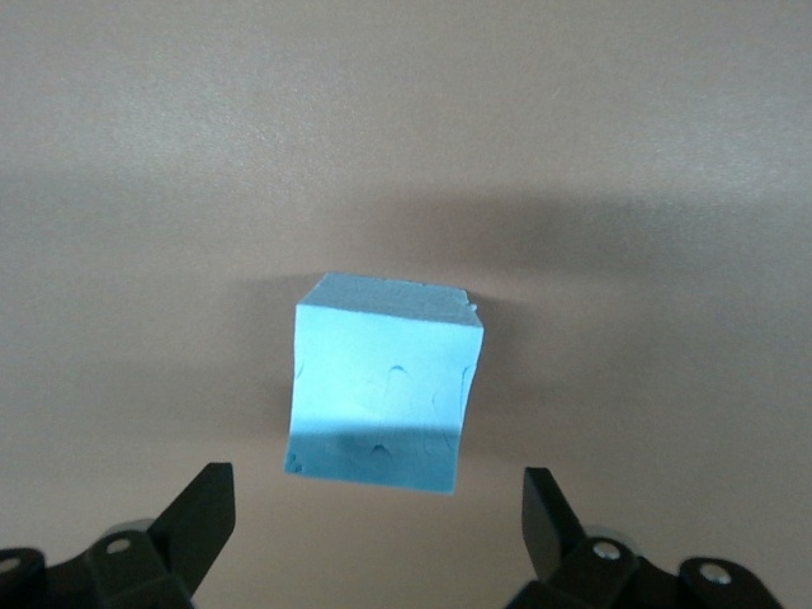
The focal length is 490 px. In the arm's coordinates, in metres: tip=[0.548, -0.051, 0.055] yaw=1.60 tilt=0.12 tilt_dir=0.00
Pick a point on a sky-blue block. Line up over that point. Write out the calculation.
Sky-blue block: at (387, 349)
Going straight down, the gripper lands at: (380, 487)
Gap right in the image ≈ 0.003 m
Gap up in the image ≈ 0.050 m
Image right, in the arm's axes = (cos(yaw), sin(yaw)) = (cos(1.60), sin(1.60)) = (-0.029, 1.000)
Image up, in the arm's axes = (-sin(yaw), cos(yaw)) = (-1.000, -0.029)
Move = gap right × image right + gap up × image up = 0.003 × (-0.029, 1.000) + 0.050 × (-1.000, -0.029) = (-0.050, 0.002) m
Goal = tip + move = (0.548, -0.051) + (-0.050, 0.002) = (0.498, -0.049) m
Distance to move = √((-0.050)² + 0.002²) = 0.050 m
Already lined up (within 0.02 m)? 0.050 ≥ 0.02, so no
